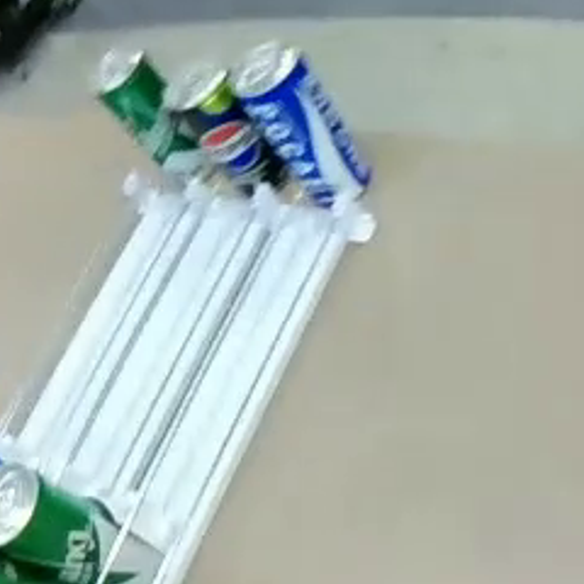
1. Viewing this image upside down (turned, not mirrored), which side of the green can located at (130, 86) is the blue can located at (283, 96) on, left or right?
left
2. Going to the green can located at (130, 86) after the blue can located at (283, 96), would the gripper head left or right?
left
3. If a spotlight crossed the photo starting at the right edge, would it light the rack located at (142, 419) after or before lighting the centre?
after
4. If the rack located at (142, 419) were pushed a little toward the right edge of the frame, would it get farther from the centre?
no
